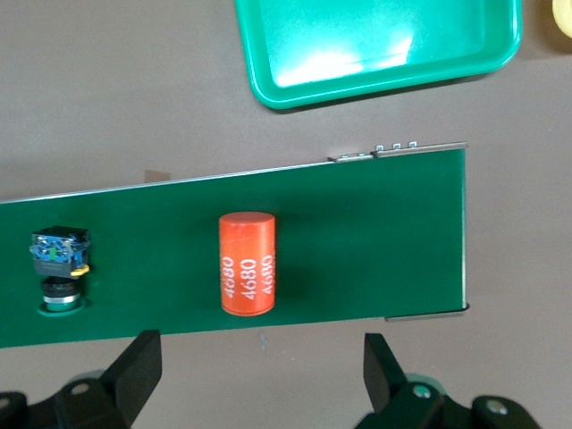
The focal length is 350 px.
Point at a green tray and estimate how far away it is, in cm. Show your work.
Position in the image: (315, 51)
Opposite edges: (245, 54), (514, 54)
Size in the image = 514 - 245 = 269 px
Real size ~ 24.9 cm
Distance = focal length * real size / size in the image = 350 * 24.9 / 269 = 32.4 cm
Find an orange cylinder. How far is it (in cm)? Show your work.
Position in the image: (247, 232)
Opposite edges: (220, 264), (274, 264)
Size in the image = 274 - 220 = 54 px
Real size ~ 4.1 cm
Distance = focal length * real size / size in the image = 350 * 4.1 / 54 = 26.6 cm
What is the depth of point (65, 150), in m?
0.381
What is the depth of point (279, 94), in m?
0.341
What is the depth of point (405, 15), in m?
0.333
